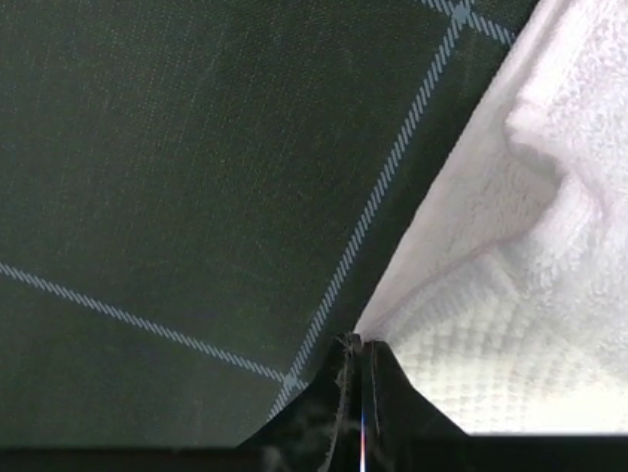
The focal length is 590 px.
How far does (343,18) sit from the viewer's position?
138 millimetres

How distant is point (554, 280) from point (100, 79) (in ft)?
0.407

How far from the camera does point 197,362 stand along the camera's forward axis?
0.564ft

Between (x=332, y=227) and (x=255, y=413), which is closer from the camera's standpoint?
(x=332, y=227)

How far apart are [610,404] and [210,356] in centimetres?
11.7

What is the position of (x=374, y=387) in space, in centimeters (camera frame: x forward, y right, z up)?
(10.7, 1.1, -2.8)

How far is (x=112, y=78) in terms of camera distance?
0.488 ft

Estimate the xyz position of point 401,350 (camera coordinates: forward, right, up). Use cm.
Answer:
(16.2, 2.5, -3.2)

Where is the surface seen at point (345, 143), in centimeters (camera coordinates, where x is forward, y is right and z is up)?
(14.6, 0.8, 2.2)

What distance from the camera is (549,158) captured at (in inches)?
5.59

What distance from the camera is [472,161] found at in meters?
0.144

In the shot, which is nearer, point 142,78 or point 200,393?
point 142,78

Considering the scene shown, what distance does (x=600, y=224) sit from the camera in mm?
144

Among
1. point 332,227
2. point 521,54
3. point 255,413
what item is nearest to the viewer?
point 521,54

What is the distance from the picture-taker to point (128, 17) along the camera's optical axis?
14.4 centimetres

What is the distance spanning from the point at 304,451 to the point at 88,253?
10.8 centimetres

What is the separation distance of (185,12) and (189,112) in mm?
22

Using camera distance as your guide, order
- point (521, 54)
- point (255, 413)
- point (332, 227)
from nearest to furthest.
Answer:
point (521, 54) < point (332, 227) < point (255, 413)

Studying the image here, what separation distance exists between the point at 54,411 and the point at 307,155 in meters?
0.114

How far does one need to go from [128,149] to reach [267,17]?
1.88 inches

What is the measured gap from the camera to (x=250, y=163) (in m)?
0.151

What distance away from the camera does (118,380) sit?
0.177 m
